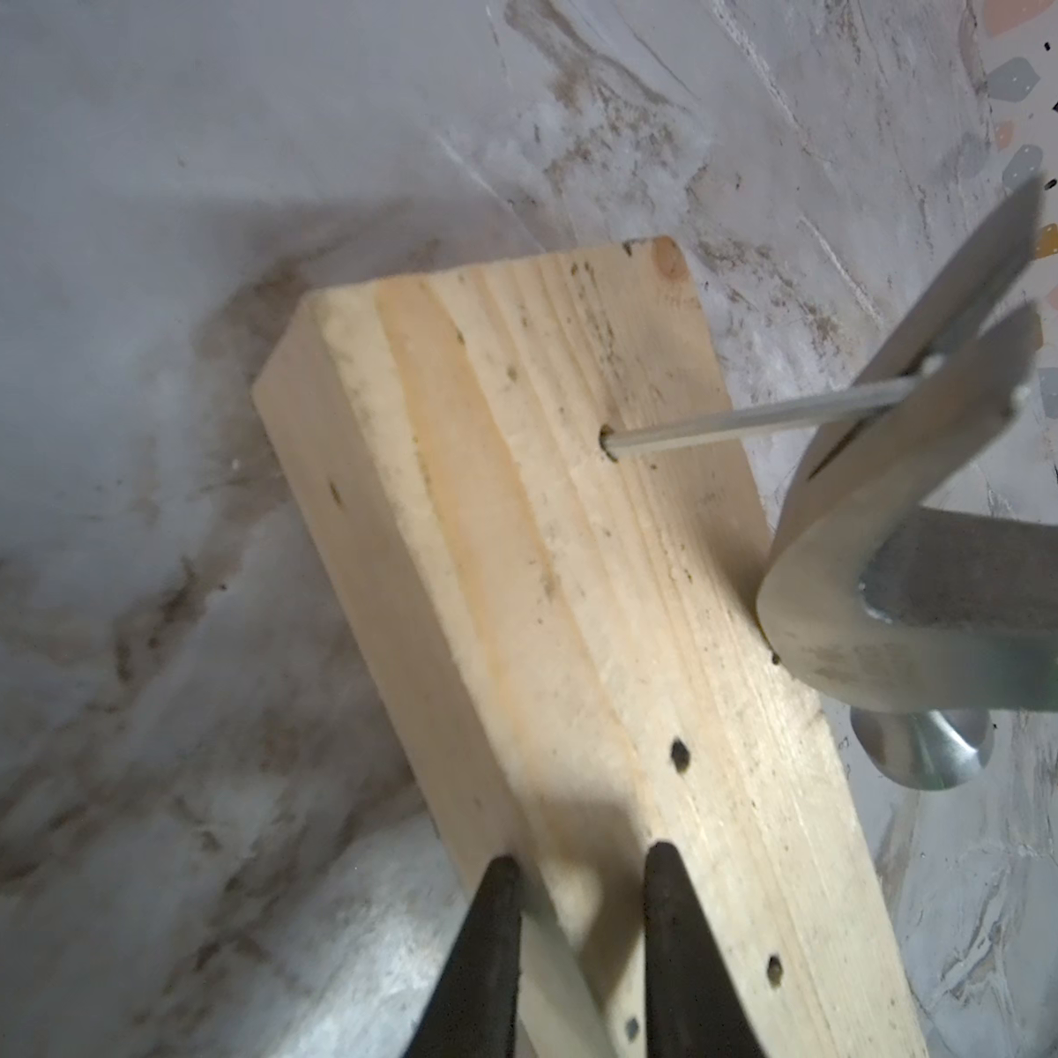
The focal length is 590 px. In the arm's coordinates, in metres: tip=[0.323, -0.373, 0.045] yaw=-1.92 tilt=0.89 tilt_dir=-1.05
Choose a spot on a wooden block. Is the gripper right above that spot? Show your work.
Wooden block: pixel (543, 578)
Where the gripper would land: (559, 887)
Gap right in the image ≈ -0.011 m
Gap up in the image ≈ 0.045 m
Image right, in the arm's axes = (cos(yaw), sin(yaw)) = (cos(-1.92), sin(-1.92)) = (-0.342, -0.940)
Image up, in the arm's axes = (-sin(yaw), cos(yaw)) = (0.940, -0.342)
Move = gap right · image right + gap up · image up = -0.011 · (-0.342, -0.940) + 0.045 · (0.940, -0.342) = (0.046, -0.005) m
Target = tip + move = (0.323, -0.373) + (0.046, -0.005) = (0.369, -0.378) m
Distance to move = √(0.046² + (-0.005)²) = 0.046 m
Lined up (within 0.02 m)? 0.046 ≥ 0.02, so no
